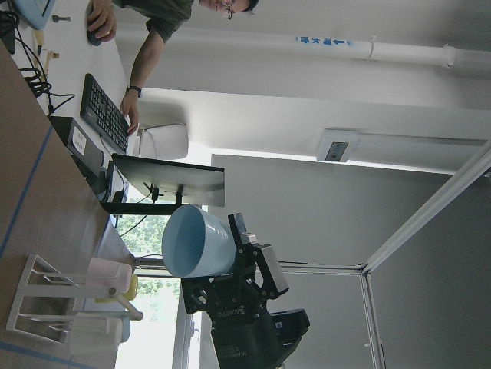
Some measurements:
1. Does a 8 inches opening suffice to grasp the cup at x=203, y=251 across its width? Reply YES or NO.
YES
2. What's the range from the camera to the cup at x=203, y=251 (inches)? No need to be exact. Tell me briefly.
17 inches, roughly.
